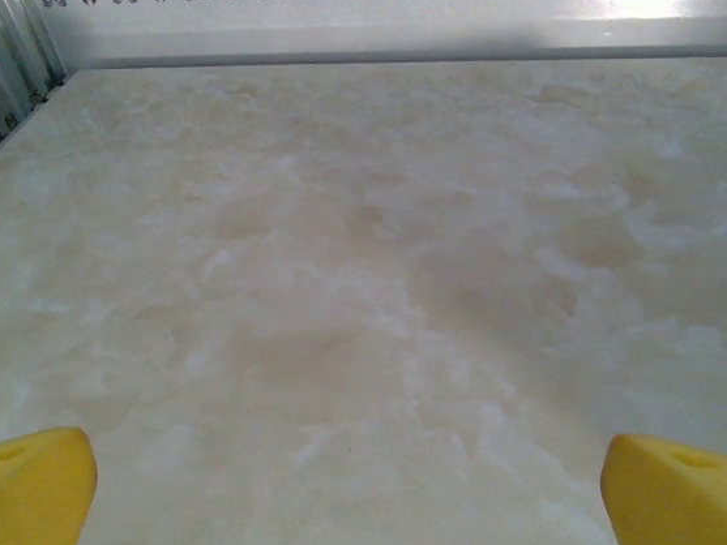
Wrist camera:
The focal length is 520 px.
### How far off is pixel <396, 218> from whoever took this picture in millimeters? Roughly is fine. Leave out the unit.
260

### How far off is pixel <470, 154> from whoever took this picture in millimeters? Roughly is fine. Leave out the unit.
298

### How far off is pixel <64, 115> from whoever took this picture in millimeters? Roughly is fine. Leave out the unit.
352

